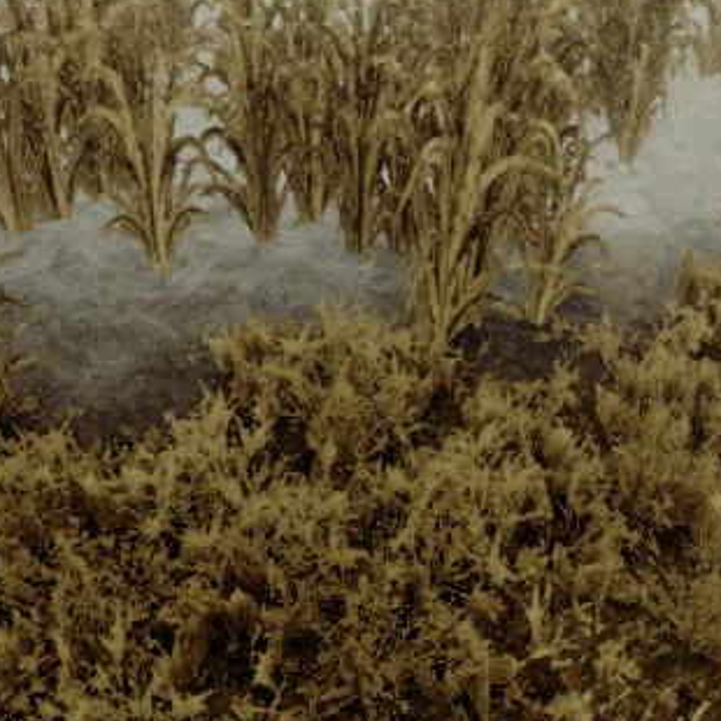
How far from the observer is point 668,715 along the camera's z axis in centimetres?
287

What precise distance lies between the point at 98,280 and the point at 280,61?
5.55ft

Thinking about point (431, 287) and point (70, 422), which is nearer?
point (431, 287)

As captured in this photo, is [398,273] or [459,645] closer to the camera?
[459,645]

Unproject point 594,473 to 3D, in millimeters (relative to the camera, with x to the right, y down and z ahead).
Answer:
(1085, 506, 3384)

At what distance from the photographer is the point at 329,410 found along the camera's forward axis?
3.30 m

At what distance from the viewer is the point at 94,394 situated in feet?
13.1

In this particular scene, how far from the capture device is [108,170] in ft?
16.6

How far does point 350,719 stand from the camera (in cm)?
289

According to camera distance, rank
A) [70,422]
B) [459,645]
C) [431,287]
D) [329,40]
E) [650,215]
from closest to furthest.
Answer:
1. [459,645]
2. [431,287]
3. [70,422]
4. [329,40]
5. [650,215]

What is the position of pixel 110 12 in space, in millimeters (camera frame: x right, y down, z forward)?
(-1466, -2089, 4470)

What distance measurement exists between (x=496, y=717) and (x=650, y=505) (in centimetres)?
114

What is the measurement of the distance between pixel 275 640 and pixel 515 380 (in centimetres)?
184

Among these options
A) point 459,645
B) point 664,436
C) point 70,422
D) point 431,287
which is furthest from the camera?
point 70,422

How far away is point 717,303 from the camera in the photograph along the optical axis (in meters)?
4.05

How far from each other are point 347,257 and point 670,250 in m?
2.33

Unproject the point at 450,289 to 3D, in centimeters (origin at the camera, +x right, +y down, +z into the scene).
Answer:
(47, -38, 378)

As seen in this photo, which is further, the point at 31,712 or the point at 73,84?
the point at 73,84

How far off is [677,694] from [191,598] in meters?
1.87

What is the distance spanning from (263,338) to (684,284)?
2617 millimetres

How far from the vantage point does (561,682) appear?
296cm

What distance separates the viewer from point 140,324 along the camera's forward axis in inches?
173

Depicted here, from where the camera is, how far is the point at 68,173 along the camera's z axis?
189 inches
